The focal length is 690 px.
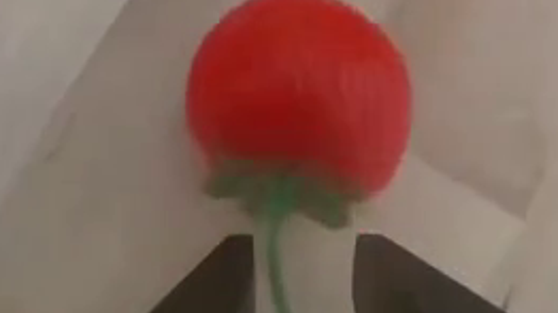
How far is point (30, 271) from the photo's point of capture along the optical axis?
0.418 ft

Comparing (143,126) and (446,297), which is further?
(143,126)

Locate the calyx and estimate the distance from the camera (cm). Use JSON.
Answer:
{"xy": [275, 196], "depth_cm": 12.9}

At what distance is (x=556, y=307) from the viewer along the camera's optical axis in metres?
0.145

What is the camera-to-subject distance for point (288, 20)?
0.118 meters

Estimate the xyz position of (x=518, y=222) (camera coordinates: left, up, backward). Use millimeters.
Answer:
(-50, -14, -146)

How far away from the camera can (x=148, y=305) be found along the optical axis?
13.1cm

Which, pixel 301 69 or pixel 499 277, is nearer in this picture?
pixel 301 69

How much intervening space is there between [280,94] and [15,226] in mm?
56

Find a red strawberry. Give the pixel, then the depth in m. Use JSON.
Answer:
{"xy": [297, 94], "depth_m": 0.116}

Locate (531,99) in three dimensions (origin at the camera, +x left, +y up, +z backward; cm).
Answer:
(-5.4, 1.2, -15.0)

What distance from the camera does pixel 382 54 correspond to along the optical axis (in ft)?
0.404

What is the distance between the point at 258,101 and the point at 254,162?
12mm

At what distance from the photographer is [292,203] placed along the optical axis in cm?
13.1

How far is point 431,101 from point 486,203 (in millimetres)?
24

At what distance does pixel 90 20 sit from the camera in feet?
0.442

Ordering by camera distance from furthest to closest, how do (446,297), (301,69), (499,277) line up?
(499,277) > (301,69) > (446,297)

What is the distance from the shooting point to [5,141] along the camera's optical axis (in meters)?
0.129

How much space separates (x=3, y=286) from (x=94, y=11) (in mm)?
55

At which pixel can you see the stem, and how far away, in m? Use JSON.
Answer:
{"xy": [277, 290], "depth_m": 0.134}
